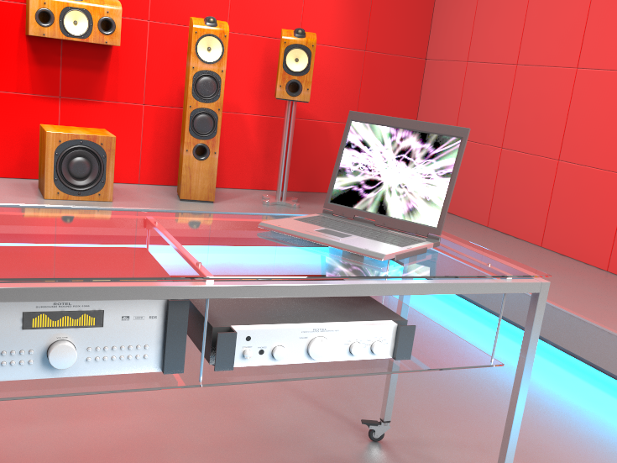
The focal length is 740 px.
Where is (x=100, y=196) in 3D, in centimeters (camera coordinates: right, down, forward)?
(-114, -19, 408)

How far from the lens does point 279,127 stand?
5.07 m

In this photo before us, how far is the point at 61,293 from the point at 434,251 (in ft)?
2.88

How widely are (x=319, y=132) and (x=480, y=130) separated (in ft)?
3.60

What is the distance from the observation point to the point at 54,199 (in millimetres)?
3982

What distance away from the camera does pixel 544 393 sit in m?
2.78

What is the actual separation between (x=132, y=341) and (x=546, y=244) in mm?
3383

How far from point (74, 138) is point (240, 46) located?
1.38 metres

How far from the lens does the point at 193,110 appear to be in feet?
14.0

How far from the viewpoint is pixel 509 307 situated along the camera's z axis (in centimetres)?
333

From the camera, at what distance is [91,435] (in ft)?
6.81

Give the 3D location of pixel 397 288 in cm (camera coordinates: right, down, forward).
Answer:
(18, 11, 148)

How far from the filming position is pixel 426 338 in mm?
1772

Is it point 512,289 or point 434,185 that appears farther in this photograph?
point 434,185

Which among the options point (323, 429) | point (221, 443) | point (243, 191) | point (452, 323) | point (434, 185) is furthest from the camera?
point (243, 191)

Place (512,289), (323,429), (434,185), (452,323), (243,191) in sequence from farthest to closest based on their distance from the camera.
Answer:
1. (243,191)
2. (452,323)
3. (323,429)
4. (434,185)
5. (512,289)

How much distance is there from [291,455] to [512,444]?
664mm

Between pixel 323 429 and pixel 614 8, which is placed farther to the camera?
pixel 614 8

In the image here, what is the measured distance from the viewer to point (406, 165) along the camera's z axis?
1.84 meters

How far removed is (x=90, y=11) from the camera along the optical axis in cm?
420

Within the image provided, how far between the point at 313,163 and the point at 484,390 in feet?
9.12

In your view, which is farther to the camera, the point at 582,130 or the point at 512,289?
the point at 582,130

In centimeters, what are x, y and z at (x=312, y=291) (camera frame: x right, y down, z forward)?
(1, 11, 140)
